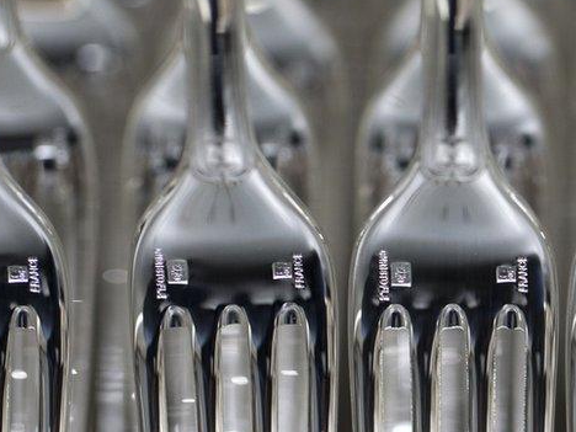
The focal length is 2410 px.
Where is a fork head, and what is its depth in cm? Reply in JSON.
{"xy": [454, 379], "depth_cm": 30.9}
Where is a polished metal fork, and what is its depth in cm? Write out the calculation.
Pixel: (405, 126)
Opposite edges: (358, 138), (545, 131)
Apparent size = √((545 − 358)² + (138 − 131)²) = 187 px
Physical size ≈ 2.6 cm
Distance from the camera = focal length × physical size / apparent size = 2410 × 2.6 / 187 = 33.5 cm
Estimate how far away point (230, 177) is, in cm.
28.5
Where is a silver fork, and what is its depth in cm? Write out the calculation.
Pixel: (170, 129)
Opposite edges: (126, 139), (310, 122)
Apparent size = √((310 − 126)² + (139 − 122)²) = 185 px
Physical size ≈ 2.6 cm
Distance from the camera = focal length × physical size / apparent size = 2410 × 2.6 / 185 = 33.9 cm
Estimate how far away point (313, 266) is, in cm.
28.5
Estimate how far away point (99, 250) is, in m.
0.340
